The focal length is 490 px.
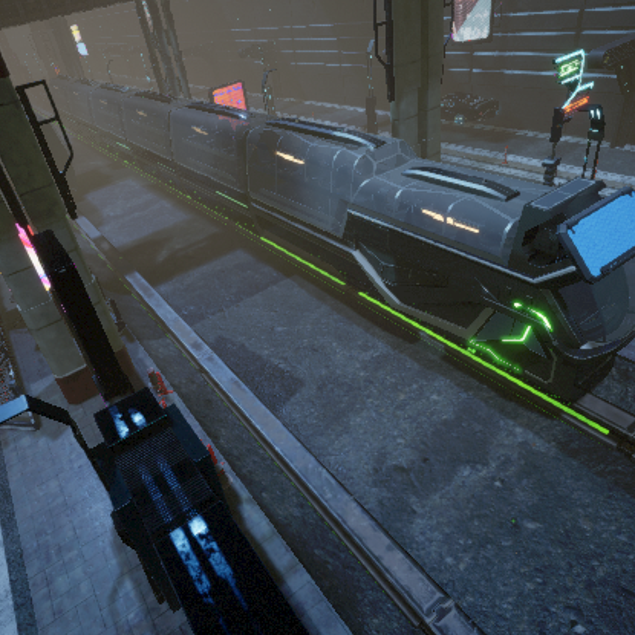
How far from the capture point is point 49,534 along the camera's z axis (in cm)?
1110

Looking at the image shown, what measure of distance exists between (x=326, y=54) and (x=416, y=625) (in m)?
39.3

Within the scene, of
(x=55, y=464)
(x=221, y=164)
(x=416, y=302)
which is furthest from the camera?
(x=221, y=164)

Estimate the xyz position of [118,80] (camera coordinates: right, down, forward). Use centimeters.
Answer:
(-3244, -3857, 7479)

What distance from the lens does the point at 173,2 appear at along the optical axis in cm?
5465

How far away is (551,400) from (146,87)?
67.0m

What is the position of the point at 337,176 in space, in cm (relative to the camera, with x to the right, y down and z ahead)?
(58, -470, 1630)

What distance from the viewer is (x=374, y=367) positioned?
16241 millimetres

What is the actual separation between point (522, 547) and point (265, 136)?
16.9 metres

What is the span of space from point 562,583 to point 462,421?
4377 mm

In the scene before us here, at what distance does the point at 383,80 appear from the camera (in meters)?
35.7

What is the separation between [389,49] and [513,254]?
9198 millimetres

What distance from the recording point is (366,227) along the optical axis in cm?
1538

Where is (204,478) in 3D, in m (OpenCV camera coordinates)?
(-2.02, 2.80, 8.49)

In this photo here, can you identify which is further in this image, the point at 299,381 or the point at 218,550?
the point at 299,381

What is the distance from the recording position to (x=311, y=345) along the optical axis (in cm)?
1749

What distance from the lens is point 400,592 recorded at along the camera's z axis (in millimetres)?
10029

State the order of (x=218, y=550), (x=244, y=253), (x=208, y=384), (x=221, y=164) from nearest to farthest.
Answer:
(x=218, y=550) → (x=208, y=384) → (x=244, y=253) → (x=221, y=164)

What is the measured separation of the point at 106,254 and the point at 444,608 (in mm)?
21108

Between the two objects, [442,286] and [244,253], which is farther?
[244,253]

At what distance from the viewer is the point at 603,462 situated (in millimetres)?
12836

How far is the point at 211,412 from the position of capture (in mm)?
14945
